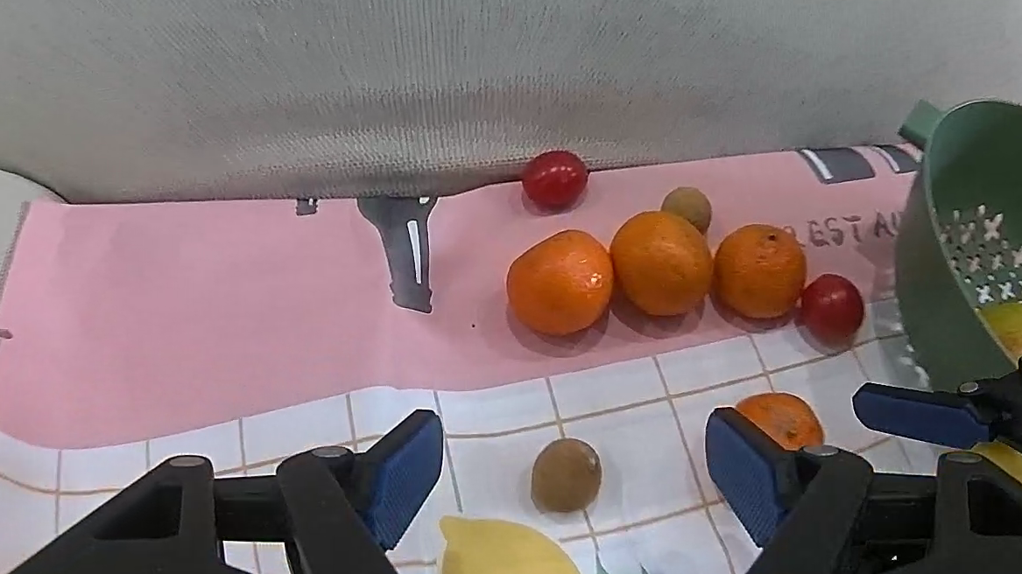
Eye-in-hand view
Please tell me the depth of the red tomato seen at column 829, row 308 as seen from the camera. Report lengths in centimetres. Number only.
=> 28.5
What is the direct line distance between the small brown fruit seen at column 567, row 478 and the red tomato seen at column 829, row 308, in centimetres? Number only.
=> 14.3
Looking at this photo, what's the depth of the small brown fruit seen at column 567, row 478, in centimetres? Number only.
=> 23.0
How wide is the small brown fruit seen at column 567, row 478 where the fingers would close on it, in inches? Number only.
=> 1.0
